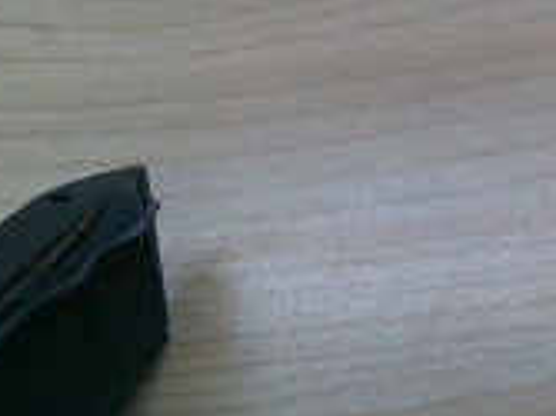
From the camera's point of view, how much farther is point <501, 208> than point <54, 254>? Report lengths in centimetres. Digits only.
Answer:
2.8
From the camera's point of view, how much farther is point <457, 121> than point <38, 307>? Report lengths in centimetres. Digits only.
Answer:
3.9
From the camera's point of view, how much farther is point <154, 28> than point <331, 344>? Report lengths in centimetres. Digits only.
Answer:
2.6
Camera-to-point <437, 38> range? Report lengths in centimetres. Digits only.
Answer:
11.5
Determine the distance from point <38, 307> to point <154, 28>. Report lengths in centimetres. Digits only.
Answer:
6.9
